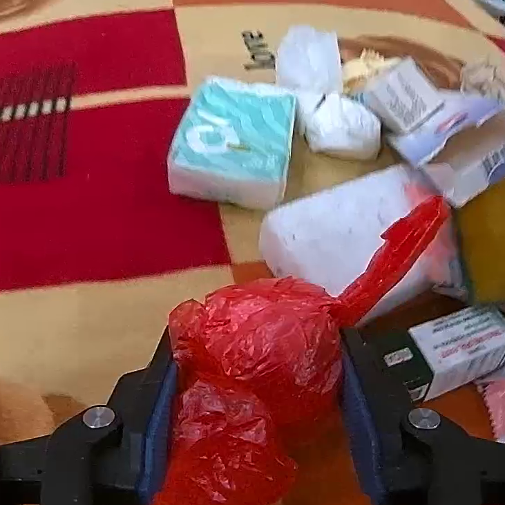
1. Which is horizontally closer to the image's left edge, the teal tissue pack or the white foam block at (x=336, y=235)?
The teal tissue pack.
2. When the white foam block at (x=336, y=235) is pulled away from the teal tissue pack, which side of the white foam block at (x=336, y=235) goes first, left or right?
Right.
